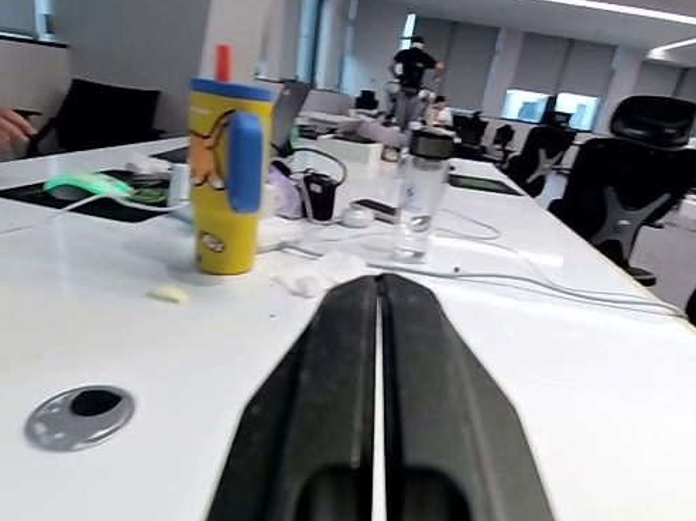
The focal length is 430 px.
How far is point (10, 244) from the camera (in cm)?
49.1
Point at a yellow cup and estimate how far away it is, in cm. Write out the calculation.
Position in the image: (229, 112)
Endpoints: (222, 274), (232, 84)
Apparent span = sqrt((232 - 222)^2 + (274 - 84)^2) = 190 px
Physical span ≈ 20.7 cm
Depth = focal length * physical span / apparent span = 430 * 20.7 / 190 = 46.8 cm
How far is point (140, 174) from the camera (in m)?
0.864
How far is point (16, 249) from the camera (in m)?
0.481
